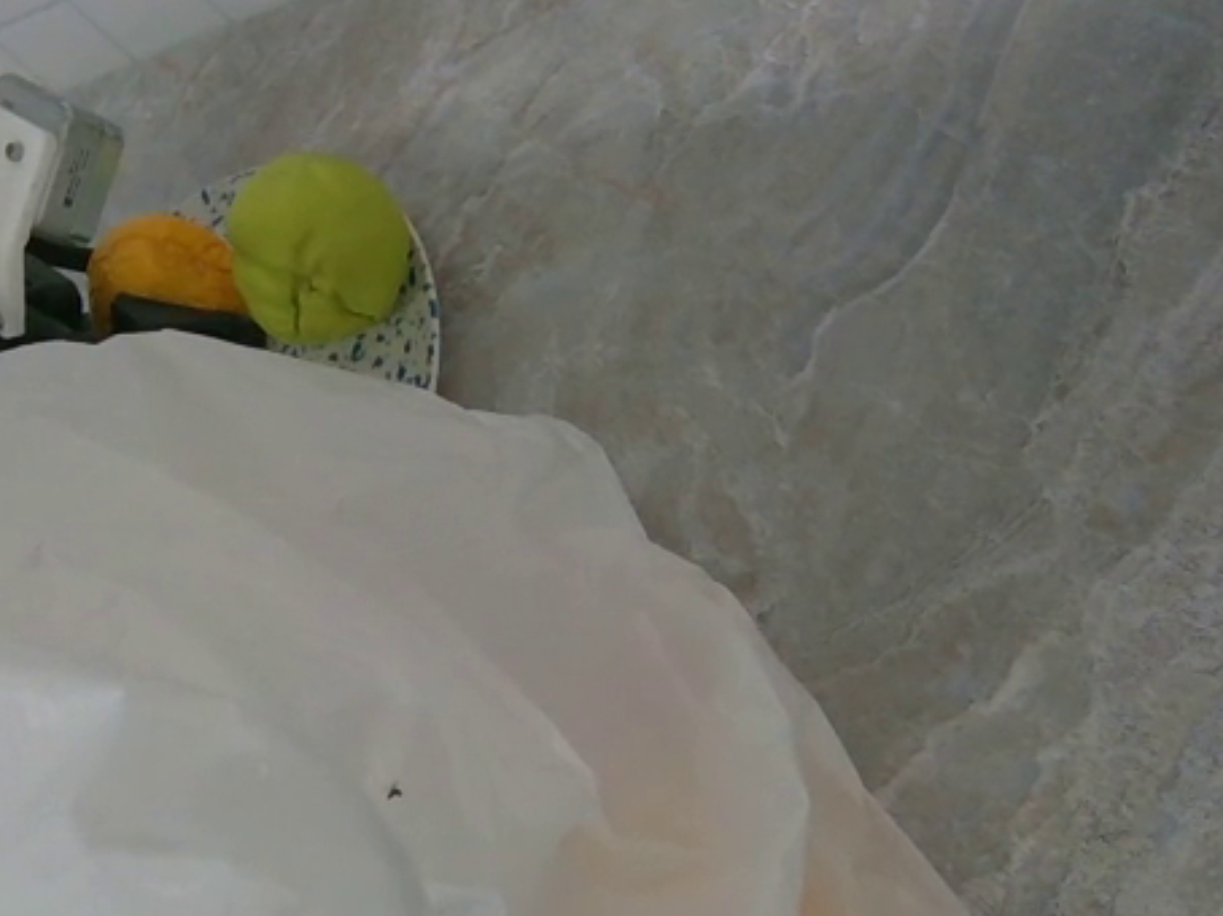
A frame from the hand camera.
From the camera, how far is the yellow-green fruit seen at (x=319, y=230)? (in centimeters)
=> I'd estimate 35.5 cm.
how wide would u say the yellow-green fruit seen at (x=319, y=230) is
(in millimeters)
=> Close to 61 mm.
